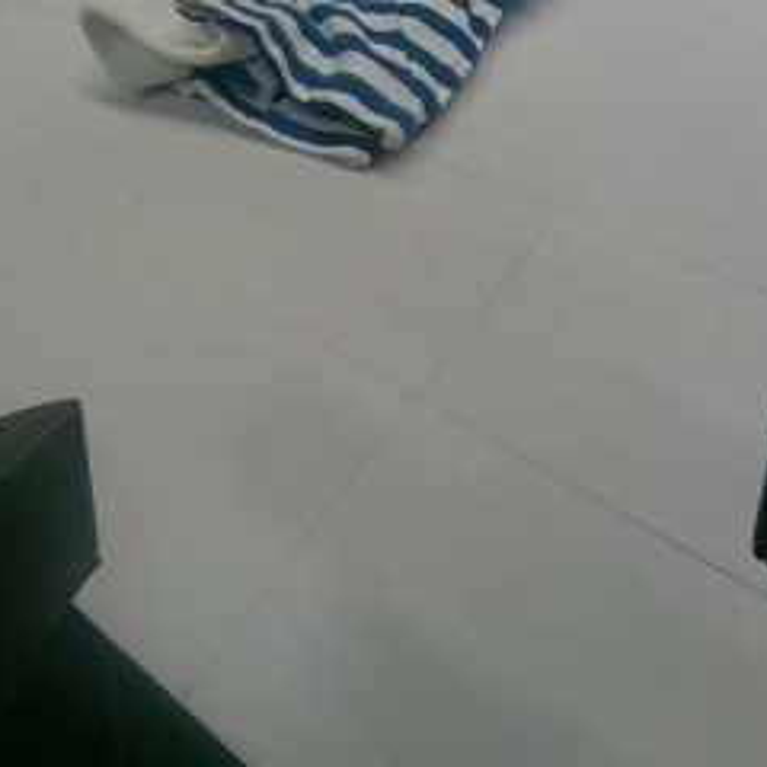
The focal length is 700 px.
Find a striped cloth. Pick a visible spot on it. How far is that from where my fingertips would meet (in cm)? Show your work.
Where the fingertips would meet: at (415, 423), depth ≈ 11.2 cm
Striped cloth: at (359, 75), depth ≈ 26.7 cm
Ahead = object depth − fingertip depth = 26.7 − 11.2 = 15.5 cm
Right of the fingertips ≈ -0.9 cm
Down from the fingertips ≈ -12.5 cm
Total distance = √(ahead² + right² + down²) = √(15.5² + (-0.9)² + (-12.5)²) = 19.9 cm
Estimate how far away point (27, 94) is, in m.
0.33
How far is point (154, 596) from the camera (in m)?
0.20
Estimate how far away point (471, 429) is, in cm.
21.1
